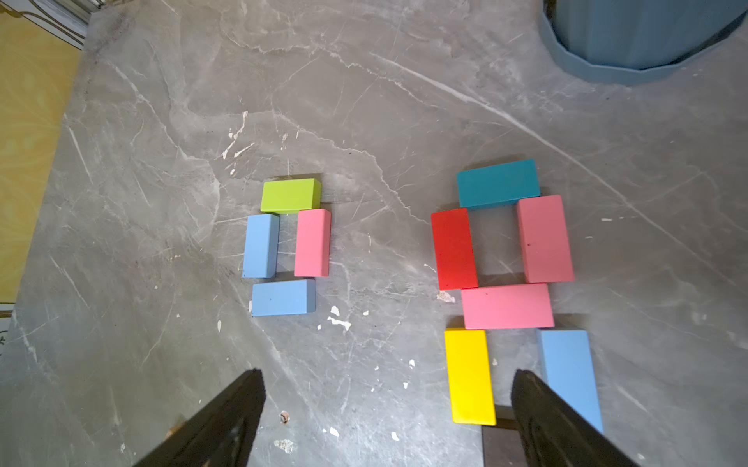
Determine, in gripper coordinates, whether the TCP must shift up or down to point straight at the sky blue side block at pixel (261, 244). Down.
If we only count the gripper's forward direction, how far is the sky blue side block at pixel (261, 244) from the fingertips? 16.6 cm.
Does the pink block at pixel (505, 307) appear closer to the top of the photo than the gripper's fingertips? Yes.
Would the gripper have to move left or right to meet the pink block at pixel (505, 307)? Right.
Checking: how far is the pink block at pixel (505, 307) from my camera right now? 19.3 cm.
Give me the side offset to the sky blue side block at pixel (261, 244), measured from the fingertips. 12.2 cm left.
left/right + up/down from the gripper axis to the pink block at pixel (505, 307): 8.8 cm right and 4.2 cm down.
